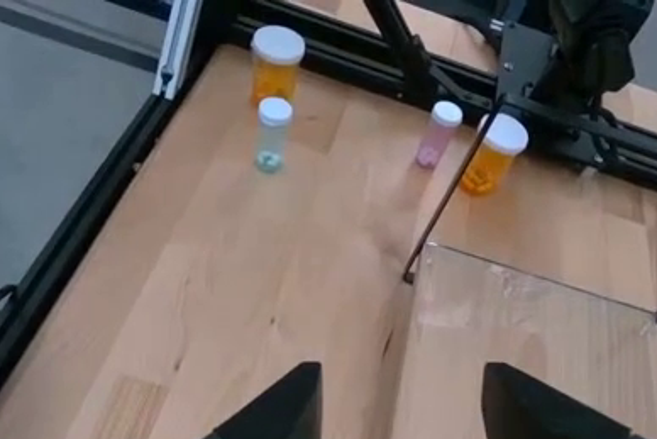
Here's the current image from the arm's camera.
[INFO] fingertips to the white cap near (278, 44) along approach axis: 42.9 cm
[INFO] sideways offset of the white cap near (278, 44) from fingertips: 7.4 cm left
[INFO] Vertical direction from the tool axis to the white cap near (278, 44) in wrist view: up
